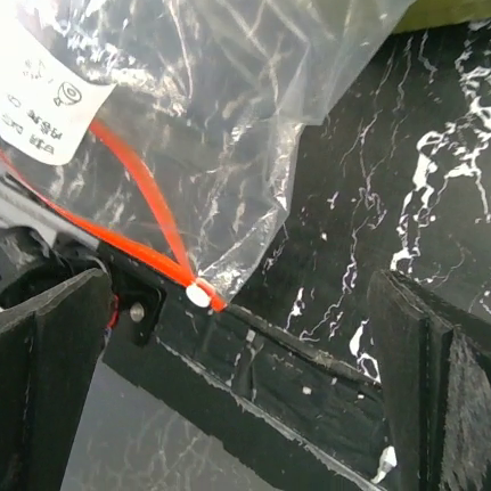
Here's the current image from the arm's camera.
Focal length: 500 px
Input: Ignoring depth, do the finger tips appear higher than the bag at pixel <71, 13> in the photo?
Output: no
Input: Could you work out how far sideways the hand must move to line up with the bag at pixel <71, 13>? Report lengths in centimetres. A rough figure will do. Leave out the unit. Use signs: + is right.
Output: -7
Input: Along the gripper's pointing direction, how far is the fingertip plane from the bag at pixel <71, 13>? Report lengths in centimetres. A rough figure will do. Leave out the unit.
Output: 12
